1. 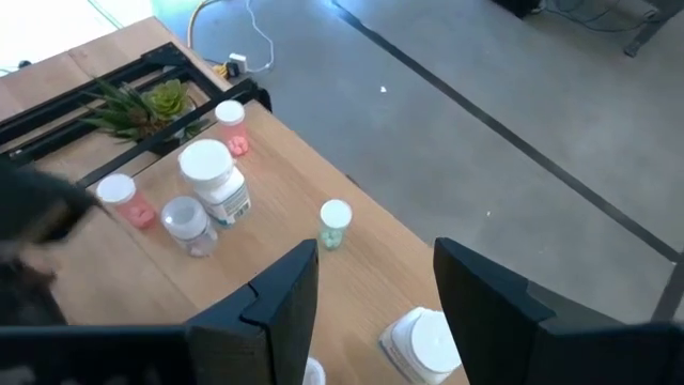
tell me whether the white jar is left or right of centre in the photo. left
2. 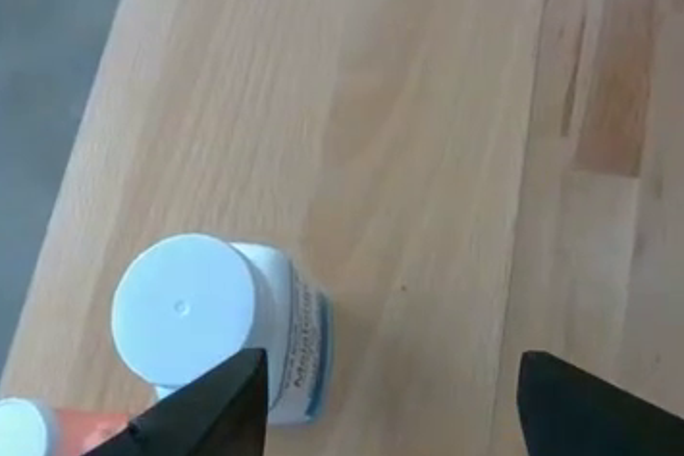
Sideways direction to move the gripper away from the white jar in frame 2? right
